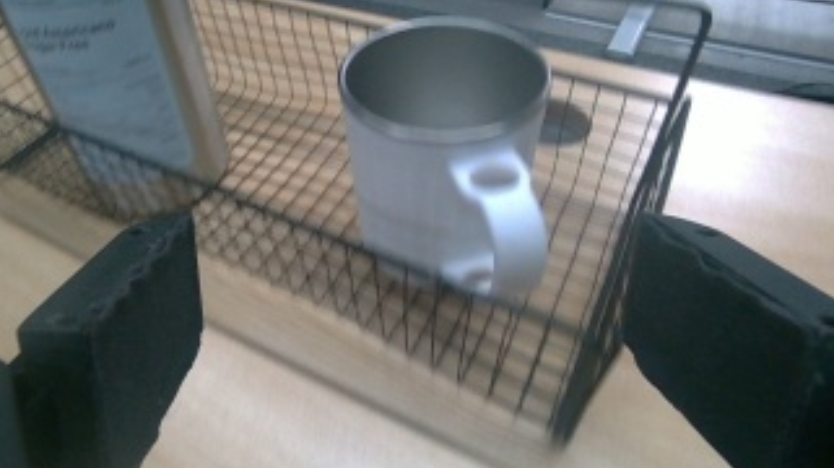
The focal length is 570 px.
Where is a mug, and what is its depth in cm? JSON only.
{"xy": [442, 144], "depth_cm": 20.5}
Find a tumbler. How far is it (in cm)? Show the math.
Location: (105, 42)
Edges: (19, 53), (187, 8)
Size in the image = √((187 − 19)² + (53 − 8)²) = 174 px
True size ≈ 7.9 cm
Depth = focal length × true size ÷ size in the image = 570 × 7.9 ÷ 174 = 25.9 cm
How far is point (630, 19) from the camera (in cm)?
156.7
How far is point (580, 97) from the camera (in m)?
0.38
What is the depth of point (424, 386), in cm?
24.9
